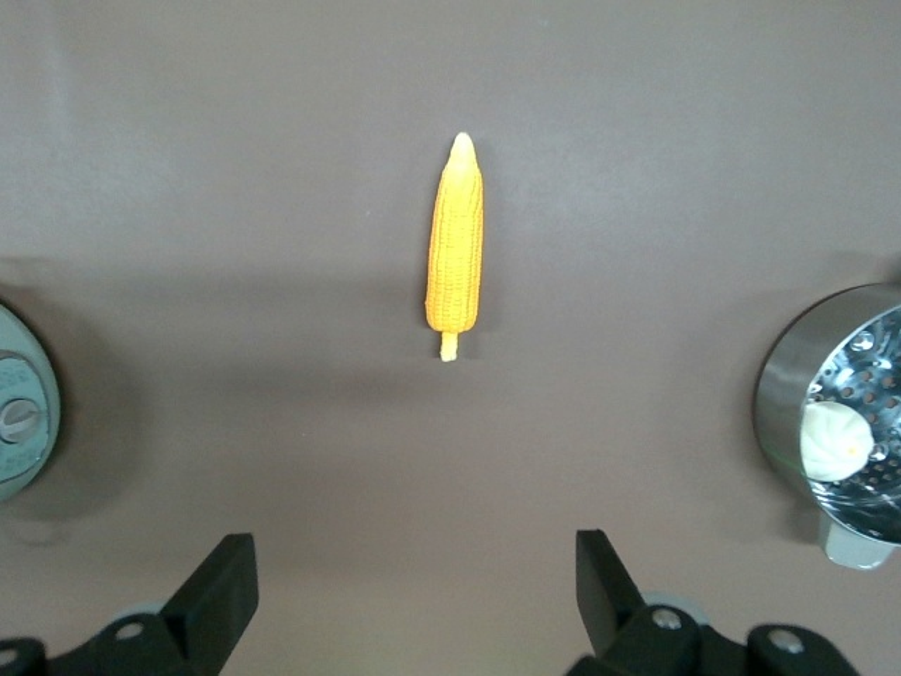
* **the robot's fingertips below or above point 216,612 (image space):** Above
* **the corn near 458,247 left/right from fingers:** 1.8 centimeters to the right
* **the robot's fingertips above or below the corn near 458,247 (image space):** Below
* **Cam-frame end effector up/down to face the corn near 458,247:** Up
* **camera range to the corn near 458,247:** 49.0 centimeters
